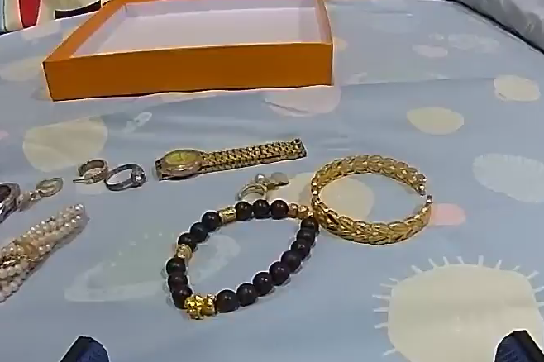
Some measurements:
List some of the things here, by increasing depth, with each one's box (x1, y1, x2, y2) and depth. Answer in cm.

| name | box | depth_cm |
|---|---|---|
| black bead bracelet | [165, 198, 319, 319] | 18.3 |
| gold bangle | [310, 155, 432, 245] | 21.8 |
| gold wristwatch | [155, 138, 307, 179] | 25.9 |

